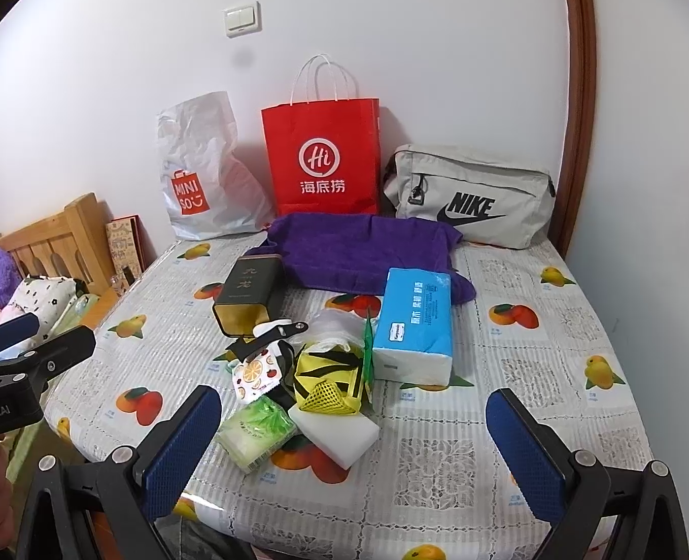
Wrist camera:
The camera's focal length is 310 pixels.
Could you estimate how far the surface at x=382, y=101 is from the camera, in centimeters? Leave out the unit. 63.2
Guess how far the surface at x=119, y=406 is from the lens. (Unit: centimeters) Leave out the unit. 31.9
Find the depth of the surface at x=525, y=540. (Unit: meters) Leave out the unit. 0.173
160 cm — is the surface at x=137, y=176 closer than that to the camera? yes
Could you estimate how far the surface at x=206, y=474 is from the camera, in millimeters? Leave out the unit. 256
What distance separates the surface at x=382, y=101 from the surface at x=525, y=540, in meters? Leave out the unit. 0.797
